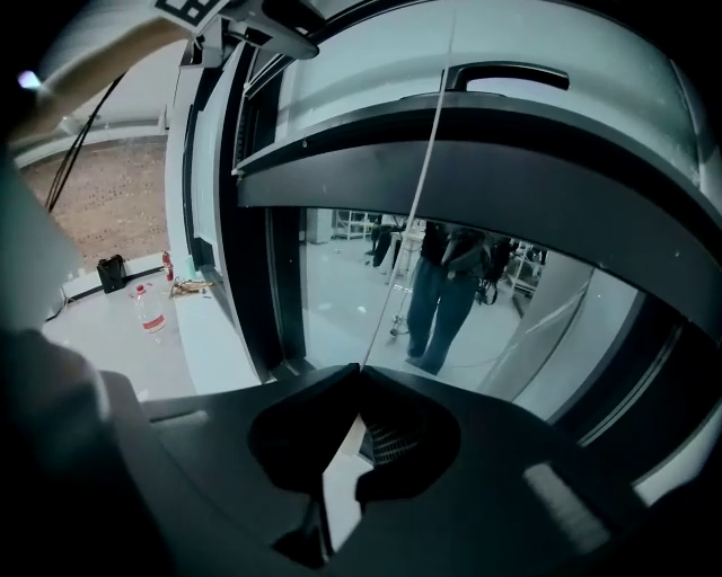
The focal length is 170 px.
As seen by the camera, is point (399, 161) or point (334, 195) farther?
point (334, 195)

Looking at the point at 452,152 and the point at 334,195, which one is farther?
the point at 334,195

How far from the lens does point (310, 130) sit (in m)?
0.17

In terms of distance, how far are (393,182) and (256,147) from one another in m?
0.47

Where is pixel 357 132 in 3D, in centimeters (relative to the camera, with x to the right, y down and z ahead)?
(-0.1, -16.6, 15.7)

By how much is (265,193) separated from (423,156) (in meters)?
0.32

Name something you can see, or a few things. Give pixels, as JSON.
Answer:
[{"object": "bottle", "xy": [148, 313]}]

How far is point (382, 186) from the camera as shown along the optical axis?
170mm

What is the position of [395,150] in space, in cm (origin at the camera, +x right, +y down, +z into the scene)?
(3.8, -13.1, 14.6)

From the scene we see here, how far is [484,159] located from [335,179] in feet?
0.56

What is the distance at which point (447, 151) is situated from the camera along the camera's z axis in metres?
0.12

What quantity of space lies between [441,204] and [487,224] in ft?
0.15

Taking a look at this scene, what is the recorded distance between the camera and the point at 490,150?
99 mm

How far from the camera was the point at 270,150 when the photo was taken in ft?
0.78

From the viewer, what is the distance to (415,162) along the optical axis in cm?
14.0

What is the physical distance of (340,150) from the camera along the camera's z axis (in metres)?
0.18

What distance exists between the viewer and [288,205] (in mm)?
279
